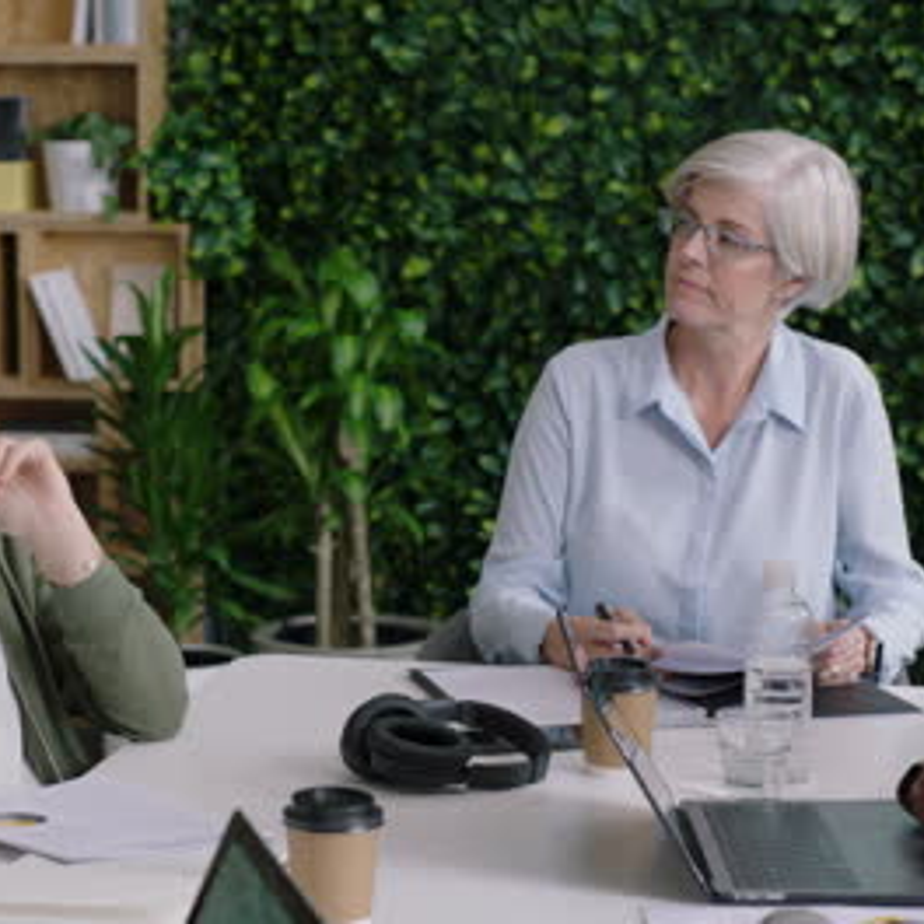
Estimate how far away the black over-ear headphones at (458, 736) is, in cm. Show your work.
Endpoints: (340, 736), (550, 757)
Actual size ≈ 21.8 cm
Apparent size = √((550 - 340)² + (757 - 736)²) = 211 px
Focal length ≈ 1790 px
Distance from the camera = focal length · actual size / apparent size = 1790 · 21.8 / 211 = 184.9 cm
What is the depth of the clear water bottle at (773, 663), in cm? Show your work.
Endpoints: (783, 561), (775, 793)
Actual size ≈ 25.0 cm
Apparent size = √((783 - 775)² + (793 - 561)²) = 232 px
Distance from the camera = focal length · actual size / apparent size = 1790 · 25.0 / 232 = 192.9 cm
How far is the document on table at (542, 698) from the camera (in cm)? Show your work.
Endpoints: (421, 663), (686, 726)
Actual size ≈ 32.9 cm
Apparent size = √((686 - 421)² + (726 - 663)²) = 272 px
Distance from the camera = focal length · actual size / apparent size = 1790 · 32.9 / 272 = 216.5 cm
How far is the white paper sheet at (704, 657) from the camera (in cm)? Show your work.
Endpoints: (656, 657), (744, 664)
Actual size ≈ 10.7 cm
Apparent size = √((744 - 656)² + (664 - 657)²) = 88 px
Distance from the camera = focal length · actual size / apparent size = 1790 · 10.7 / 88 = 217.6 cm
